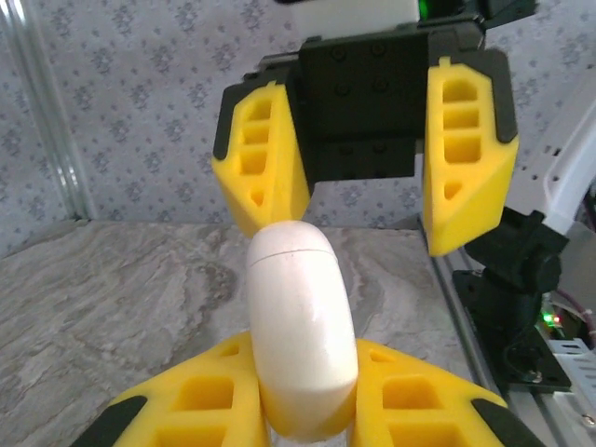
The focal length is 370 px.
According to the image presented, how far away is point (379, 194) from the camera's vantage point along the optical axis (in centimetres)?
72.2

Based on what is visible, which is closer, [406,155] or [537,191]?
[406,155]

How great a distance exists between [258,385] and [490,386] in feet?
1.240

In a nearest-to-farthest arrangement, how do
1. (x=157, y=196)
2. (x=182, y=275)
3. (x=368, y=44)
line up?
(x=368, y=44) → (x=182, y=275) → (x=157, y=196)

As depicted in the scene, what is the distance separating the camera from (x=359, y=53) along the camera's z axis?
0.146m

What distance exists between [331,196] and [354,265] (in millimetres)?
211

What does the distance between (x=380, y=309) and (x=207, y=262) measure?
282 mm

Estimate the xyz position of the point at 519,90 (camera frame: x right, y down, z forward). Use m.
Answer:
(0.351, -0.216, 0.586)

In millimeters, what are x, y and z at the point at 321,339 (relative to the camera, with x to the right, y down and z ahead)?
(3, 20, 63)

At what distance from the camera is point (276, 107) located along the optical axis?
0.135 metres

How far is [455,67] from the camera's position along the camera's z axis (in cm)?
12.4

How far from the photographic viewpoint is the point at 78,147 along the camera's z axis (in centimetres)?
75.0

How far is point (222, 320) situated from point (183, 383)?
1.355 ft

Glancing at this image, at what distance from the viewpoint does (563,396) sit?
353 millimetres

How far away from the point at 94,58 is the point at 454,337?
75.0cm

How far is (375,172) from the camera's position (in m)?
0.183

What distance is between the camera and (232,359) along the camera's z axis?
0.075 m

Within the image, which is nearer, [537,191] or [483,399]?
[483,399]

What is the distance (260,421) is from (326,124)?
0.449 feet

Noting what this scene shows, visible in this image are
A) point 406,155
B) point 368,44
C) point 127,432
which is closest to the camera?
point 127,432

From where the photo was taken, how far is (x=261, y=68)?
0.164 metres

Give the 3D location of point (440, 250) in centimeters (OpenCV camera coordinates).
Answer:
(4.0, 0.8, 10.6)

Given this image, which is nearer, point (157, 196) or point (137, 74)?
point (137, 74)
